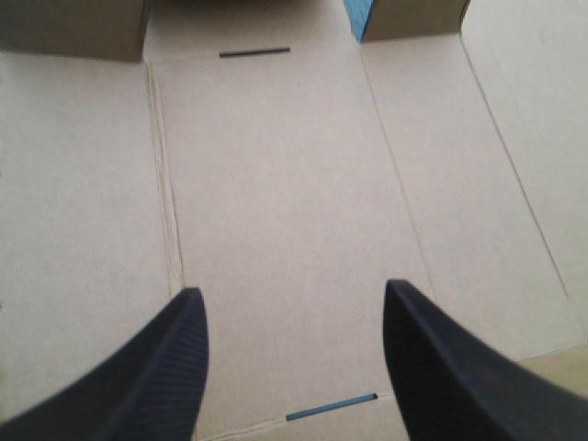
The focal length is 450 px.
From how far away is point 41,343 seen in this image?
28.5 centimetres

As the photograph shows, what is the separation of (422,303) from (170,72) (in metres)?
0.32

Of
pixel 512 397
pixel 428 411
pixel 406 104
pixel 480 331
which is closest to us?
pixel 512 397

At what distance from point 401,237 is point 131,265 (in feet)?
0.63

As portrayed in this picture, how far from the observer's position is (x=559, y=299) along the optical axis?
1.097 ft

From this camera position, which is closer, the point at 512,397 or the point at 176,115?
the point at 512,397

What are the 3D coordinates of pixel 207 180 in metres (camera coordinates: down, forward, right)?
(-0.013, 0.336, -0.062)

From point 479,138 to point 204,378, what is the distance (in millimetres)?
332

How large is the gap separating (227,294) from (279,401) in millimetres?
76

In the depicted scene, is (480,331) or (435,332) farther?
(480,331)

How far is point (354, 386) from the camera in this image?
0.30 m

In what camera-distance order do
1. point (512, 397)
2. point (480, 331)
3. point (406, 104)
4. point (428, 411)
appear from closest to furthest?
point (512, 397) → point (428, 411) → point (480, 331) → point (406, 104)

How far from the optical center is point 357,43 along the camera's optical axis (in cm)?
40.0

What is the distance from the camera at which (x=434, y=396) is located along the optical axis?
84mm

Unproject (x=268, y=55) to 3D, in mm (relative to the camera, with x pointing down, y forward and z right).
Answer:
(-121, 385, -18)

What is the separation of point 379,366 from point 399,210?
113mm

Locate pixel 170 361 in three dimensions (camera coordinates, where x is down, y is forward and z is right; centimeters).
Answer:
(3.1, 8.8, -2.3)

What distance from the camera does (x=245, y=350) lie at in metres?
0.30

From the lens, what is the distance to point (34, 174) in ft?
1.06

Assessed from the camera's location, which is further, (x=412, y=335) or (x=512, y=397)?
(x=412, y=335)

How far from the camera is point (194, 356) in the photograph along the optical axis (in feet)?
0.34

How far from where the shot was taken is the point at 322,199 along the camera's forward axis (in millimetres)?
341

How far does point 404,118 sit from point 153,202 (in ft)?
0.69
